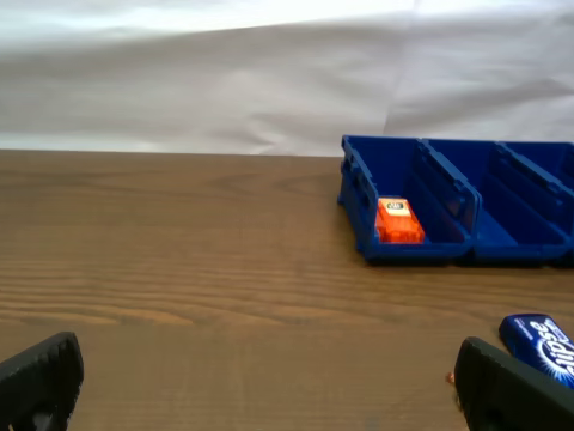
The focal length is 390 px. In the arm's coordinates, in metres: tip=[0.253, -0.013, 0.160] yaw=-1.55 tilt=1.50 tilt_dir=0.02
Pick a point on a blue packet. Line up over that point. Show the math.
Blue packet: at (560, 358)
Spot straight below the gripper: below the picture
Gap right in the picture ≈ 0.210 m
Gap up in the picture ≈ 0.131 m
Picture right, in the arm's axes = (cos(yaw), sin(yaw)) = (cos(-1.55), sin(-1.55)) = (0.021, -1.000)
Picture up, in the arm's axes = (-sin(yaw), cos(yaw)) = (1.000, 0.021)
Move = gap right · picture right + gap up · picture up = 0.210 · (0.021, -1.000) + 0.131 · (1.000, 0.021) = (0.135, -0.207) m
Target = tip + move = (0.253, -0.013) + (0.135, -0.207) = (0.388, -0.220) m
Length of the move = √(0.135² + (-0.207)²) = 0.247 m
Already lined up (within 0.02 m)? 0.247 ≥ 0.02, so no
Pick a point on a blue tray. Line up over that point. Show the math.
Blue tray: at (519, 249)
Spot straight below the gripper: below the picture
Gap right in the picture ≈ 0.244 m
Gap up in the picture ≈ 0.260 m
Picture right, in the arm's axes = (cos(yaw), sin(yaw)) = (cos(-1.55), sin(-1.55)) = (0.021, -1.000)
Picture up, in the arm's axes = (-sin(yaw), cos(yaw)) = (1.000, 0.021)
Move = gap right · picture right + gap up · picture up = 0.244 · (0.021, -1.000) + 0.260 · (1.000, 0.021) = (0.265, -0.239) m
Target = tip + move = (0.253, -0.013) + (0.265, -0.239) = (0.518, -0.252) m
Length of the move = √(0.265² + (-0.239)²) = 0.357 m
Already lined up (within 0.02 m)? 0.357 ≥ 0.02, so no
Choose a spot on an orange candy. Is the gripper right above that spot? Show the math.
Orange candy: at (396, 222)
Spot straight below the gripper: below the picture
Gap right in the picture ≈ 0.128 m
Gap up in the picture ≈ 0.286 m
Picture right, in the arm's axes = (cos(yaw), sin(yaw)) = (cos(-1.55), sin(-1.55)) = (0.021, -1.000)
Picture up, in the arm's axes = (-sin(yaw), cos(yaw)) = (1.000, 0.021)
Move = gap right · picture right + gap up · picture up = 0.128 · (0.021, -1.000) + 0.286 · (1.000, 0.021) = (0.289, -0.122) m
Target = tip + move = (0.253, -0.013) + (0.289, -0.122) = (0.542, -0.135) m
Length of the move = √(0.289² + (-0.122)²) = 0.314 m
Lined up (within 0.02 m)? 0.314 ≥ 0.02, so no
